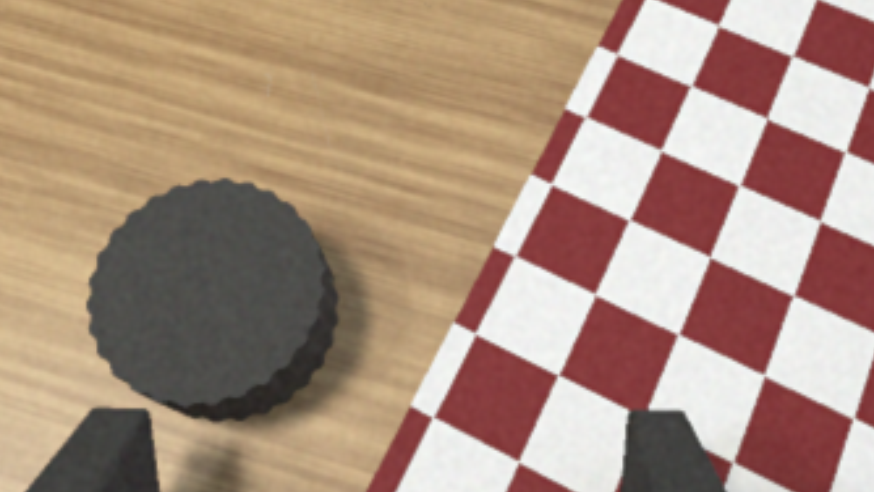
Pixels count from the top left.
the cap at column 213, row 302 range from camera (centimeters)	14.2
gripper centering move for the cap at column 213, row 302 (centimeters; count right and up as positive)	-3.0, 2.0
